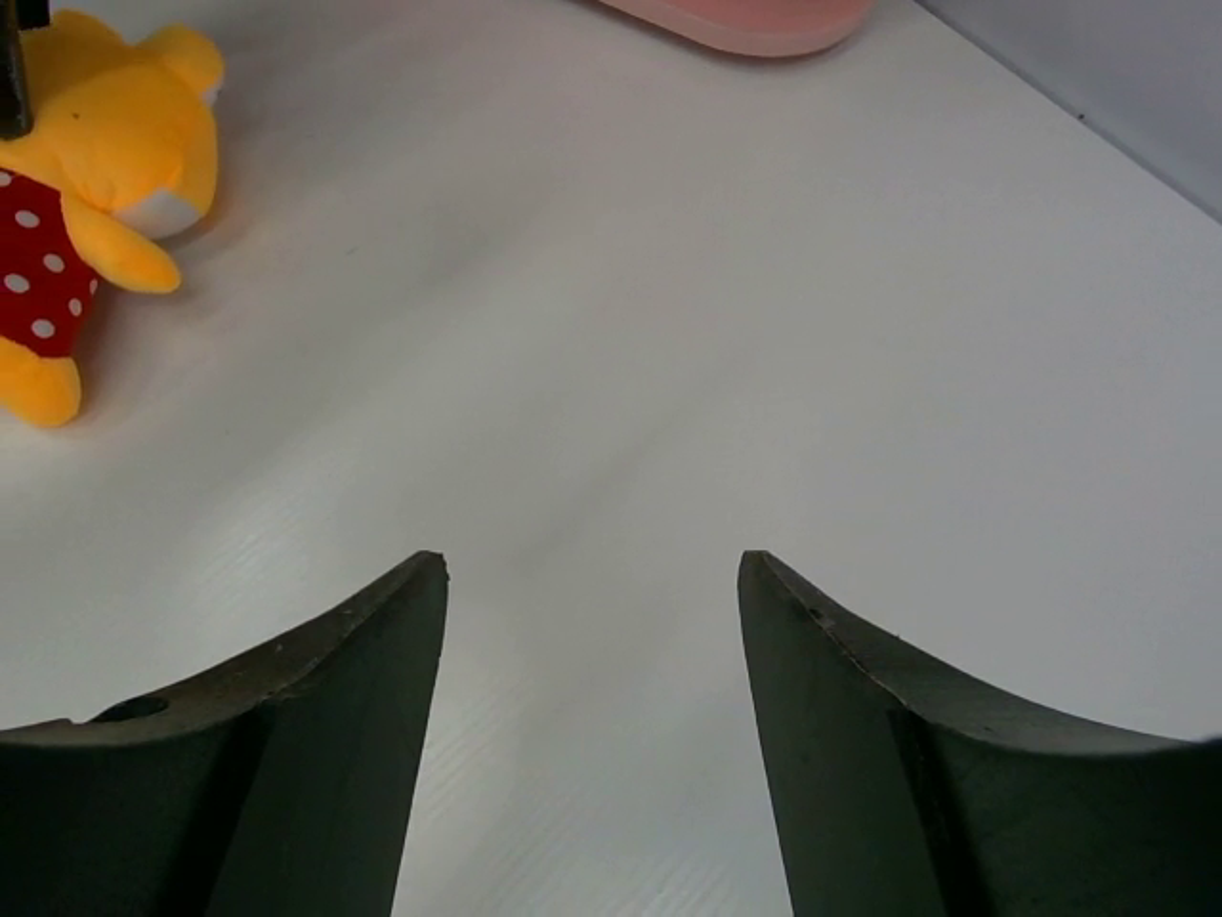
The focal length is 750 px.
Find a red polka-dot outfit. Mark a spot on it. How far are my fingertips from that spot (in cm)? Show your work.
Where the fingertips would meet: at (592, 566), depth ≈ 14.9 cm
Red polka-dot outfit: at (48, 287), depth ≈ 32.3 cm
Forward = object depth - fingertip depth = 32.3 - 14.9 = 17.4 cm
Right of the fingertips ≈ -24.2 cm
Down from the fingertips ≈ -9.8 cm
Distance = sqrt(forward^2 + right^2 + down^2) = sqrt(17.4^2 + (-24.2)^2 + (-9.8)^2) = 31.4 cm
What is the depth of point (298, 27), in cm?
46.2
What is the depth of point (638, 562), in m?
0.35
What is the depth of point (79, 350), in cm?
36.6
